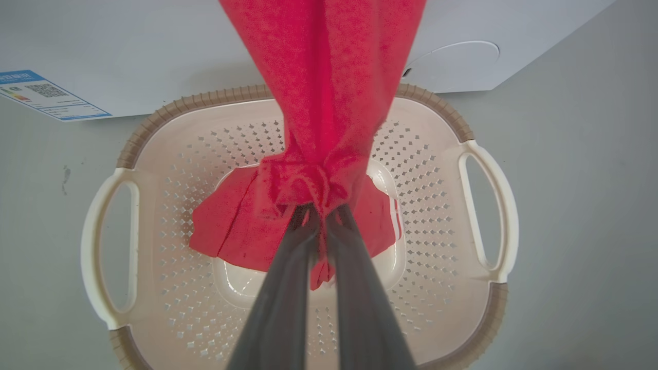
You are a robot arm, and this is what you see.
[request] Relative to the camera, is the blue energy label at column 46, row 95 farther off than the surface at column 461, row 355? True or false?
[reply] True
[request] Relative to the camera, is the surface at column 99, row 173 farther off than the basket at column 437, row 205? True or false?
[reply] True
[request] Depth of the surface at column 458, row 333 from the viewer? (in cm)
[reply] About 20.3 centimeters.
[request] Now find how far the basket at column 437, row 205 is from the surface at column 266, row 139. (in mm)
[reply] That's roughly 199 millimeters.
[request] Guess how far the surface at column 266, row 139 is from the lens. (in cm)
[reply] Estimated at 28.5 centimeters.
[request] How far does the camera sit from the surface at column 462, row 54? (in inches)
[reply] 10.3 inches from the camera.
